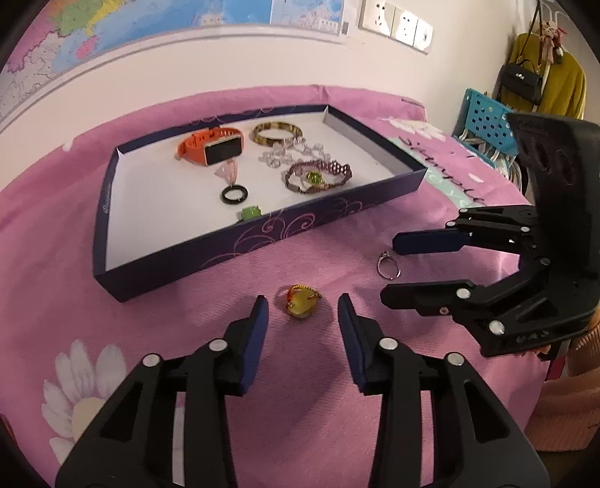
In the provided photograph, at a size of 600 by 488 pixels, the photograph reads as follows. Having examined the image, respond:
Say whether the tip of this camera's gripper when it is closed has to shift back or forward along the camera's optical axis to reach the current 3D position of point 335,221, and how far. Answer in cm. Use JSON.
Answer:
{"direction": "forward", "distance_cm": 5.3}

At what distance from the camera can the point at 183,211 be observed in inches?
6.58

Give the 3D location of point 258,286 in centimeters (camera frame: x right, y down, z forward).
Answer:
(-2.7, 2.7, 13.9)

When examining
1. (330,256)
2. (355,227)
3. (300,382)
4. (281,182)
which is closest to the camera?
(300,382)

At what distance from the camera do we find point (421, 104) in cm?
48.8

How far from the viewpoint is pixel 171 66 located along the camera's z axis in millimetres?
214

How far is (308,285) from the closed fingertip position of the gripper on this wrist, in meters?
0.015

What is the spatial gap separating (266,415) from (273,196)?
161 millimetres

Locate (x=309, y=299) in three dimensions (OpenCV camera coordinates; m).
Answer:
(0.004, 0.033, 0.129)

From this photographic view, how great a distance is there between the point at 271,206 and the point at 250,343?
122 mm

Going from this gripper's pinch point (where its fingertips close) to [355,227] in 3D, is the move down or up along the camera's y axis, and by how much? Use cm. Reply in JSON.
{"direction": "up", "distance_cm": 4.7}

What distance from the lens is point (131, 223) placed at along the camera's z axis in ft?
0.498

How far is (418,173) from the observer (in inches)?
7.95

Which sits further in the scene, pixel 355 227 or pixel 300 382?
pixel 355 227

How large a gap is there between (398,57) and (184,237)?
0.562 m

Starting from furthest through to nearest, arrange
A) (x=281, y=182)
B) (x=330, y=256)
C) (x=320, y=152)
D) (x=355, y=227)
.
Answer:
(x=320, y=152)
(x=281, y=182)
(x=355, y=227)
(x=330, y=256)

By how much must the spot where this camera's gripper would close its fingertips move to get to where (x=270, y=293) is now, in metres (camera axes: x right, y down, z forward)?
(-0.019, -0.004, 0.006)

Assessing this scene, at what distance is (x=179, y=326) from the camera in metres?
0.114

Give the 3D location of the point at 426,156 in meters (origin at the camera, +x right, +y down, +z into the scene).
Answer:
(0.190, -0.131, 0.299)

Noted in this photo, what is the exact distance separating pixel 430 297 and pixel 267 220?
0.341 feet

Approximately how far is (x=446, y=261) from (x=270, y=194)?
0.535 feet

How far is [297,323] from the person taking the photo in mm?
126

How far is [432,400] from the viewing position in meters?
0.059

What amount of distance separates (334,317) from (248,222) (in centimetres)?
7.5

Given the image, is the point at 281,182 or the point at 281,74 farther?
the point at 281,74

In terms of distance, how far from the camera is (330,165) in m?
0.221

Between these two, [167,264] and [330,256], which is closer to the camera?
[167,264]
